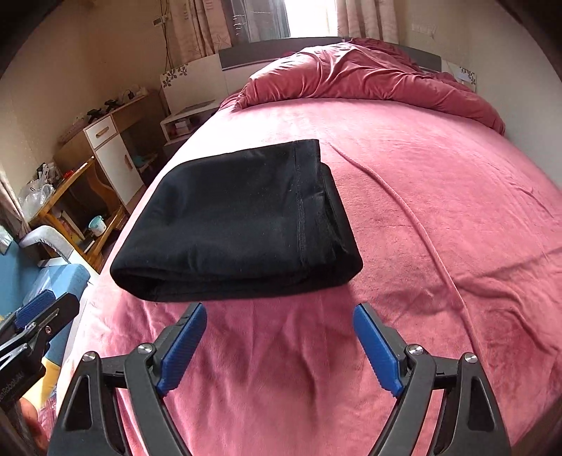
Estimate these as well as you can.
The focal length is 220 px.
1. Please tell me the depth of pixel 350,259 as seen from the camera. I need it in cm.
20 centimetres
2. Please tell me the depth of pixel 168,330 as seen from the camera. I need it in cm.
9 centimetres
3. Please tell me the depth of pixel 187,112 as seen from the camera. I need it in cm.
135 centimetres
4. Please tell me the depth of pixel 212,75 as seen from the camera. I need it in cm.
131 centimetres
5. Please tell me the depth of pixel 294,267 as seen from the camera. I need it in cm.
18 centimetres
